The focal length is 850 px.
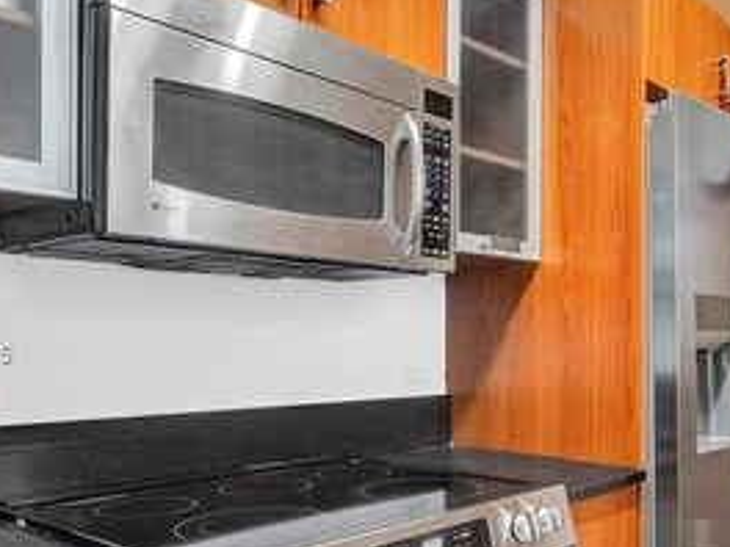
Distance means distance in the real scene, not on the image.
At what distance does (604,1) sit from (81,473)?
1603 millimetres

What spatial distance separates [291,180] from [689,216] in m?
0.96

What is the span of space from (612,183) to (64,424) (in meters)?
1.31

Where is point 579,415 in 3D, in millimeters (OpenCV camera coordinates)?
(544, 361, 2077)

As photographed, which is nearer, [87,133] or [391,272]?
[87,133]

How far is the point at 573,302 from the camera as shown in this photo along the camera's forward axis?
2122mm

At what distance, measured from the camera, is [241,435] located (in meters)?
1.97

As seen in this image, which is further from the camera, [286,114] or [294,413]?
[294,413]

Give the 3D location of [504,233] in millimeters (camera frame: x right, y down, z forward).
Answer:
(355, -99, 2121)

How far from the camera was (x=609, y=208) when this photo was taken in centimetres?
206

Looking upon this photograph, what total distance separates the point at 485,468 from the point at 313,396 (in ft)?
1.51

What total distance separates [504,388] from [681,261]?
2.05ft

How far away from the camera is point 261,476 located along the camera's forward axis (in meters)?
1.90

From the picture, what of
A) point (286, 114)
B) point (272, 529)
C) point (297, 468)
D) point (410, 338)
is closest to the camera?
point (272, 529)

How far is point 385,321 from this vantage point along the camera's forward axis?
7.55ft

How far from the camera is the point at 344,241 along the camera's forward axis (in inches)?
66.4

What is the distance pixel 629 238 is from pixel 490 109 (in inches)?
18.6

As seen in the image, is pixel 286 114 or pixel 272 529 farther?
pixel 286 114

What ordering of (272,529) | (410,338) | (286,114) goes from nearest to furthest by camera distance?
(272,529) → (286,114) → (410,338)

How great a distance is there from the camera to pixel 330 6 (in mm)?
1777

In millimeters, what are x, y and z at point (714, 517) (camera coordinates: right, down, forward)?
(878, 616, 1976)

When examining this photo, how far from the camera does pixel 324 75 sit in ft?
5.46

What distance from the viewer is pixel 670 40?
2.11m
